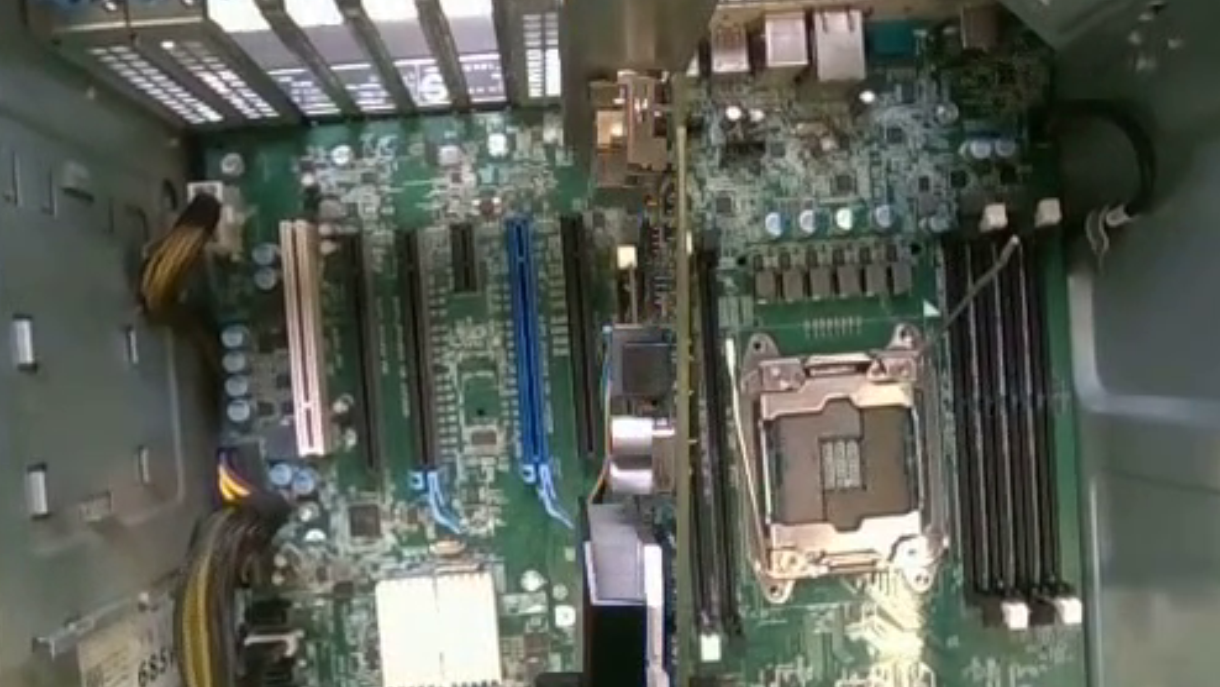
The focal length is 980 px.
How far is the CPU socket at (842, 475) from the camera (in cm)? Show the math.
Actual size ~ 8.1 cm
Edge pixels: (834, 356), (849, 571)
Size in the image = sqrt((849 - 834)**2 + (571 - 356)**2) = 216 px
Distance = focal length * actual size / size in the image = 980 * 8.1 / 216 = 36.8 cm
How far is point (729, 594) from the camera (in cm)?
36.9
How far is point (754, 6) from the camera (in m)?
0.331
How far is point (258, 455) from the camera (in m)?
0.361
